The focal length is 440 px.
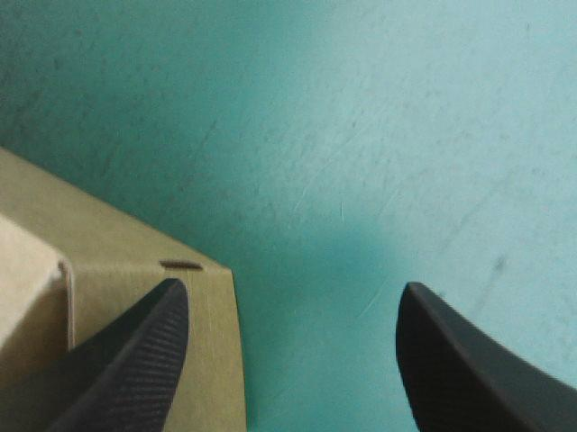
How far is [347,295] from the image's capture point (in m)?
0.268

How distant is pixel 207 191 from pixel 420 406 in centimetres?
20.4

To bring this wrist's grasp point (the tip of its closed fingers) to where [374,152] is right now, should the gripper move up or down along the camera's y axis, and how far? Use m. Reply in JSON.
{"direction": "up", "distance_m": 0.058}

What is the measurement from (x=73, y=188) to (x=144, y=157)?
47mm

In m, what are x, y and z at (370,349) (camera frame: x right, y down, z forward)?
(0.049, 0.091, 0.265)

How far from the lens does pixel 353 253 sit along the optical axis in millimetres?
269

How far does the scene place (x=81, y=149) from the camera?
296mm

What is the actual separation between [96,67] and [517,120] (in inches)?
10.46

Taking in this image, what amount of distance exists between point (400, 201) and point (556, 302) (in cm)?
10.2

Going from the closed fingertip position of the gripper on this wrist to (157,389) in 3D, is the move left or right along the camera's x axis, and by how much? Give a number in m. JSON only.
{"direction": "left", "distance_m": 0.030}

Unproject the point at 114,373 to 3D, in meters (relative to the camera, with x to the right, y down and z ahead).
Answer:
(-0.029, 0.030, 0.076)

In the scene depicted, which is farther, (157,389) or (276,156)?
(276,156)

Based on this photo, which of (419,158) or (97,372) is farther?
(419,158)

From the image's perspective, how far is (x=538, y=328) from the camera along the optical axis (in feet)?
0.829

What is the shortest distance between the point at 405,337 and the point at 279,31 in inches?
8.80

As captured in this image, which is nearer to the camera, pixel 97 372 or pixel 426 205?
pixel 97 372

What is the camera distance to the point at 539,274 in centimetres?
25.4

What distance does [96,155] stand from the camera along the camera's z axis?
0.294 meters

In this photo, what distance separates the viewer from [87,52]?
0.985ft

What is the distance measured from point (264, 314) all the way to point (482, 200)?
14.6 centimetres

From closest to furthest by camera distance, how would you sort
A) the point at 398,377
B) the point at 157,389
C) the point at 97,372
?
1. the point at 97,372
2. the point at 157,389
3. the point at 398,377

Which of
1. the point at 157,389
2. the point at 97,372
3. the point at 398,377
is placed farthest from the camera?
the point at 398,377

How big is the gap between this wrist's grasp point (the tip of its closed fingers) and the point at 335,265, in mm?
150

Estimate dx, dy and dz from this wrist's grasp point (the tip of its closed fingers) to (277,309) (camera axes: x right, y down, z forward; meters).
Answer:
(-0.008, 0.038, 0.151)

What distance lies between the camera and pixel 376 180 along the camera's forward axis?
26.9cm

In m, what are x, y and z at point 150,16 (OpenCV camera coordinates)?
(-0.091, -0.118, 0.297)

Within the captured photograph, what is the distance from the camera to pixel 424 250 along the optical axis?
26.3 centimetres
